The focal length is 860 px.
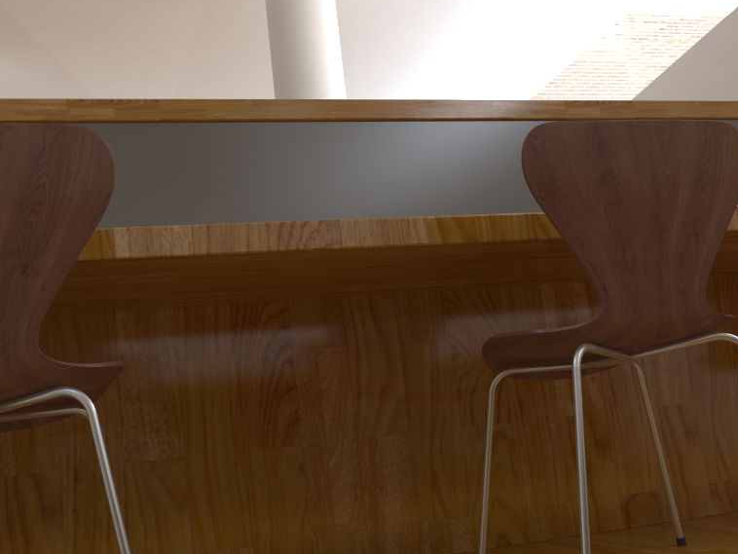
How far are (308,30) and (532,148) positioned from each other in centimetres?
407

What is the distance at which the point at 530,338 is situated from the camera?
1.33 metres

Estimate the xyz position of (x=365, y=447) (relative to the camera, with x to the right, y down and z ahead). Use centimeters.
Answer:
(-1, 35, 179)

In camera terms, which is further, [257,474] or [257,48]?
[257,48]

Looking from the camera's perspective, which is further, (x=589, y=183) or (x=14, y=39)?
(x=14, y=39)

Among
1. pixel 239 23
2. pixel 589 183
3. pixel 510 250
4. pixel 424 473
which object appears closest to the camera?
pixel 589 183

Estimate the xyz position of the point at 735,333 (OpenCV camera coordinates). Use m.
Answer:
(0.88, 0.14, 2.10)

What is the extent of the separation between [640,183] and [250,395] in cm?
86

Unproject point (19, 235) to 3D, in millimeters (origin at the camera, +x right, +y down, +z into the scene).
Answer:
(-429, -51, 1050)

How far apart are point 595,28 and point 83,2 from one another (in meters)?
3.46

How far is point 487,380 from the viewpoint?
6.21 feet

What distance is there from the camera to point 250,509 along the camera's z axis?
5.56ft

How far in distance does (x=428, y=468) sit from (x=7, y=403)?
0.97 meters

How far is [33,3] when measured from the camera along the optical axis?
6.01 metres

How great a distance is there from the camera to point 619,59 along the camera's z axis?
530cm

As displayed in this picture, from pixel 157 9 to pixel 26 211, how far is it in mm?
5448

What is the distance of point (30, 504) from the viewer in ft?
5.19

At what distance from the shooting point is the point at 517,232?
4.85ft

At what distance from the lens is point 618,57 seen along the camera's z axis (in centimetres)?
531

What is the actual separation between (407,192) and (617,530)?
885 mm

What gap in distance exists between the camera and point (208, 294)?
5.37 ft

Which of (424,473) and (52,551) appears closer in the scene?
(52,551)

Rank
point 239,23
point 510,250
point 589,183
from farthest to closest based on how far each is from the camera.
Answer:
point 239,23, point 510,250, point 589,183
